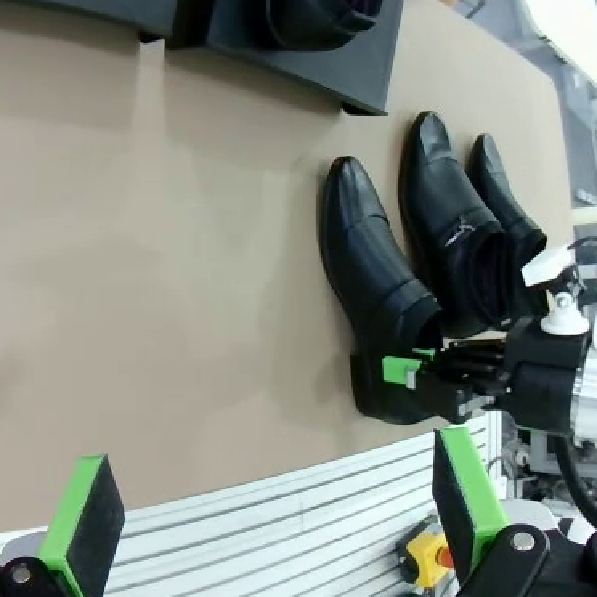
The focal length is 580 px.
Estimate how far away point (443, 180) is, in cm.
64.4
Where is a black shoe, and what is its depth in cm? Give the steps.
Position in the image: (390, 312)
Edges: (351, 157), (413, 423)
Size in pixels = √((413 − 351)² + (423 − 157)²) = 273 px
Real size ≈ 26.9 cm
Depth = focal length × real size ÷ size in pixels = 580 × 26.9 ÷ 273 = 57.2 cm
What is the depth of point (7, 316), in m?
0.38
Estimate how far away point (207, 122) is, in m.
0.49
